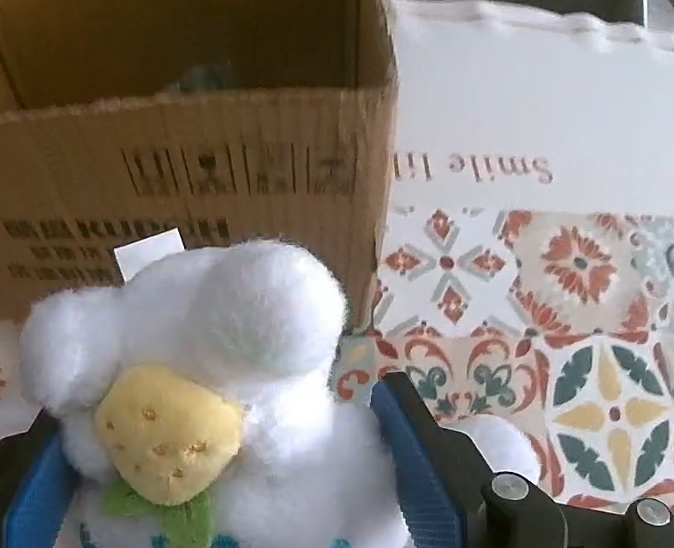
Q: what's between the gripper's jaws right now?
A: a fluffy white plush toy with a yellow patch and a bit of green on it.
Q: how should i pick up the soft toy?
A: squeeze gently around its body
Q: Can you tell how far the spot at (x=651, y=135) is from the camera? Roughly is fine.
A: 395 millimetres.
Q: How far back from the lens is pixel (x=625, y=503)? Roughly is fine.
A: 230 millimetres.
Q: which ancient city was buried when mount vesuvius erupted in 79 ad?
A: pompeii was buried under ash and pumice, along with nearby towns like herculaneum.
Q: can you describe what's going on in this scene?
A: a gripper with blue pads is around a white plush toy, right in front of an open cardboard box. the surface underneath has a colorful floral tile pattern, with a plain white area that has some upside-down lettering on it.
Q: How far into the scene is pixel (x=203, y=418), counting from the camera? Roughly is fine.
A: 81 millimetres.
